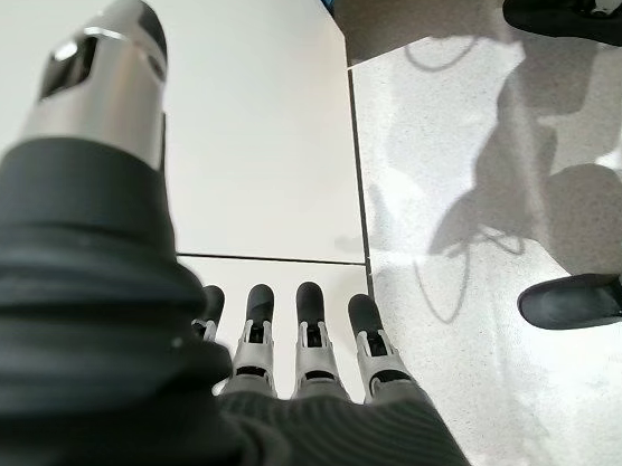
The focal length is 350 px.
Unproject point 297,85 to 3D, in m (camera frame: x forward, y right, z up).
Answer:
(0.432, -0.017, 0.182)

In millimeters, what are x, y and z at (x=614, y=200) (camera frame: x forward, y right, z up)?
(512, 392, 43)

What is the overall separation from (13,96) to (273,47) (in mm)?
293

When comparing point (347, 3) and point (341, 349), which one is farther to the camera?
point (347, 3)

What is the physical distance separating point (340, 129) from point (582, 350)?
430 mm

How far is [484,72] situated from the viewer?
600 mm

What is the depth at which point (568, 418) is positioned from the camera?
0.50 metres

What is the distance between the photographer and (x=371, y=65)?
2.223 feet

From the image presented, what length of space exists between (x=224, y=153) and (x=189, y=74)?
64mm

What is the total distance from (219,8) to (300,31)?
177mm

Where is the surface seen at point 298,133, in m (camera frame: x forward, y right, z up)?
(0.418, -0.015, 0.119)

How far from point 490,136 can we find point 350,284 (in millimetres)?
325

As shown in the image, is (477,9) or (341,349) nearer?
(341,349)

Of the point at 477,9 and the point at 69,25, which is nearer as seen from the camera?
the point at 69,25

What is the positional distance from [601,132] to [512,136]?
9.8 centimetres

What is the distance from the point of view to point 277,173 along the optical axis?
14.32 inches

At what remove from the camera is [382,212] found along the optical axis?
0.63 meters

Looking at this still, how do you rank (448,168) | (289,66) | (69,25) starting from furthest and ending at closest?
(448,168) → (289,66) → (69,25)

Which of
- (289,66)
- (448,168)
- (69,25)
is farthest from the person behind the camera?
(448,168)

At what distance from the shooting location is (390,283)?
0.61m

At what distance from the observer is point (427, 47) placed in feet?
2.11

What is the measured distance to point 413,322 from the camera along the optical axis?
58.9cm

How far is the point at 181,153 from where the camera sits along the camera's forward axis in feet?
0.80
